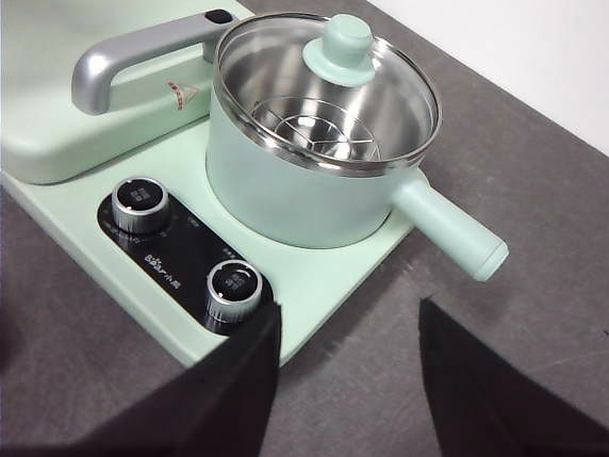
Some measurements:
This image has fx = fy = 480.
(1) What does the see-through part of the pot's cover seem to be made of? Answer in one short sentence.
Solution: It seems to be made of clear glass.
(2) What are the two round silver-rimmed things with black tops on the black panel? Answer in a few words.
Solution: Control knobs
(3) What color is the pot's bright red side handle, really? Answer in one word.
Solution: Green
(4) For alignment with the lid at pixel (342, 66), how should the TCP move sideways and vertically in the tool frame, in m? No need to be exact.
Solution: 0.00 m to the left and 0.04 m up
